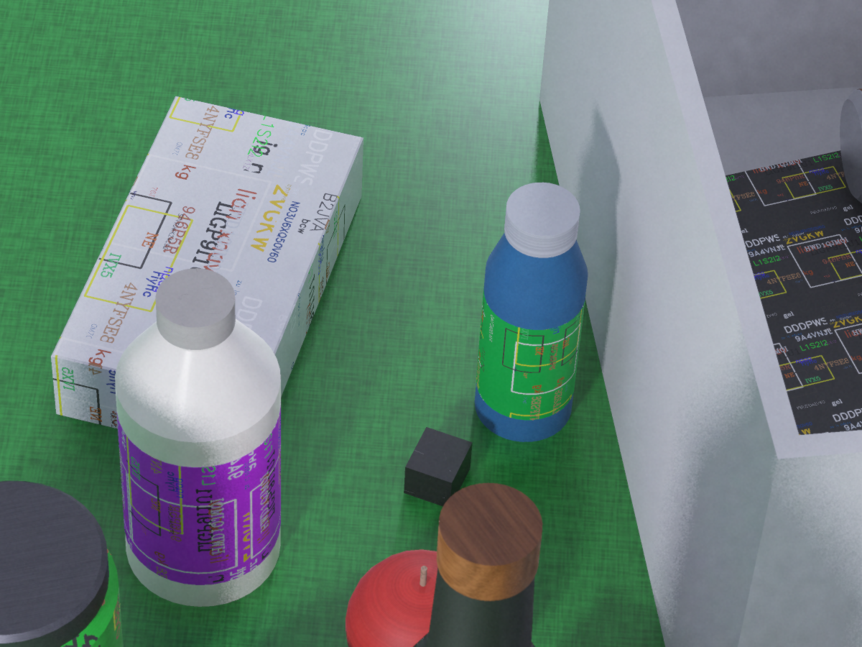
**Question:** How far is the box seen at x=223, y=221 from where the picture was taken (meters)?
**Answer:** Somewhere near 1.247 meters.

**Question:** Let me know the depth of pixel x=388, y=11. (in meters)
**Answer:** That's 1.400 meters.

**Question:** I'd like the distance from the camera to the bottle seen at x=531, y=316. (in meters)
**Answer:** It's roughly 1.161 meters from the lens.

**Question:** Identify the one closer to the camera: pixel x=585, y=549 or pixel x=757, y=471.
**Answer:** I'd say pixel x=757, y=471.

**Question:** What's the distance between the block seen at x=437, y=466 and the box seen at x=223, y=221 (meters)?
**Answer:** Estimated: 0.154 meters.

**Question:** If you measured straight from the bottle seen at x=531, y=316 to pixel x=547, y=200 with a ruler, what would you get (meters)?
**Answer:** Estimated: 0.050 meters.

